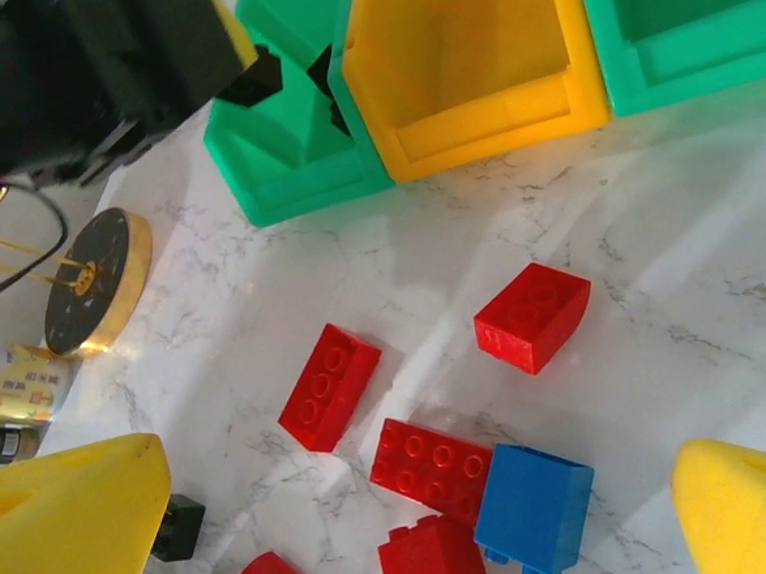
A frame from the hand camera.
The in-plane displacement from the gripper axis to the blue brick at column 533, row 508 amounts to 1.6 inches right and 3.5 inches down.
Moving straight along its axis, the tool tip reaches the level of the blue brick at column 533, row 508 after 2.6 inches.
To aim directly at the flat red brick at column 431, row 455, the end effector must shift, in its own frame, down.
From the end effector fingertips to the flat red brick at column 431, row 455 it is 5.9 inches.
